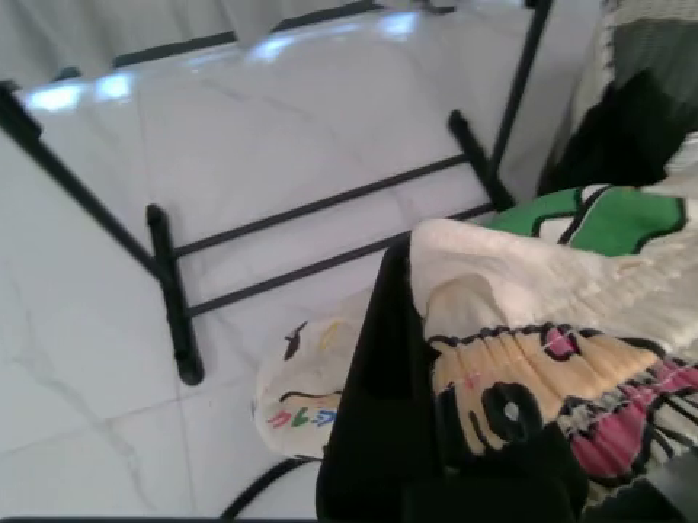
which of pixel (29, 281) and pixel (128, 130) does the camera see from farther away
pixel (128, 130)
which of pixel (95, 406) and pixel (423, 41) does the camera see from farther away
pixel (423, 41)
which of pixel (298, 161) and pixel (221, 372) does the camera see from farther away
pixel (298, 161)
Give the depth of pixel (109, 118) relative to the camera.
approx. 121.7 cm
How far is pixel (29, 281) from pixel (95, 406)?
approx. 32.5 cm
